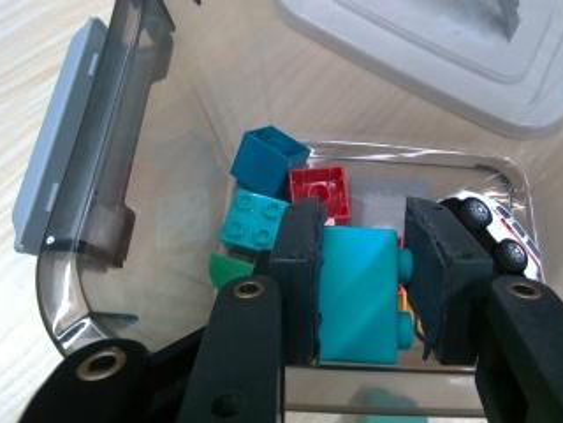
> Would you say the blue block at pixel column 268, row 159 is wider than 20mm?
yes
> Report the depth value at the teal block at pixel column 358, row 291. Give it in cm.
9.3cm
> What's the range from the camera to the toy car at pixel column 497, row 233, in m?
0.198m
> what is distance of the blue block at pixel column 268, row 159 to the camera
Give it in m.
0.216m
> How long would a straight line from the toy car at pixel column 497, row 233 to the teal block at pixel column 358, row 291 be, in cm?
13.2cm
